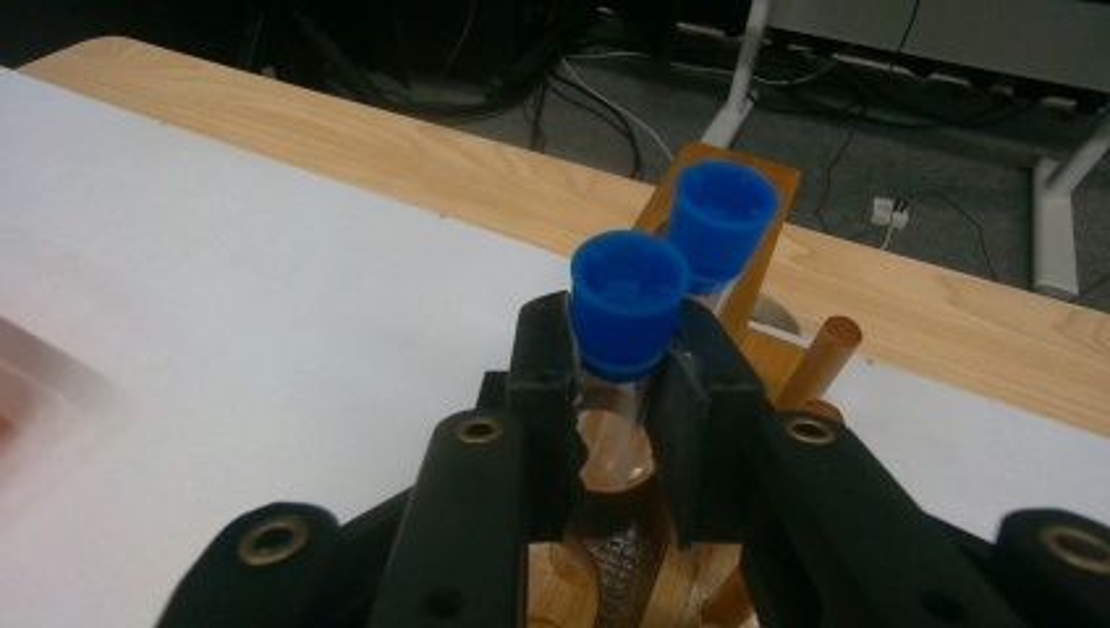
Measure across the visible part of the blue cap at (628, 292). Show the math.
Physical size ≈ 2.2 cm
Opposite edges: (624, 381), (631, 232)
Size in pixels = √((631 − 624)² + (381 − 232)²) = 149 px
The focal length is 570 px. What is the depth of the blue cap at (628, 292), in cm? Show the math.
Distance from the camera = focal length × physical size ÷ size in pixels = 570 × 2.2 ÷ 149 = 8.4 cm
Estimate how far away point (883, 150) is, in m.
1.45
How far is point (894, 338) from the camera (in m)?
0.26
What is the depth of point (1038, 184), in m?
1.30
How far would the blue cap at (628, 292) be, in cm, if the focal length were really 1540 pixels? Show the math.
Distance from the camera = focal length × physical size ÷ size in pixels = 1540 × 2.2 ÷ 149 = 22.7 cm
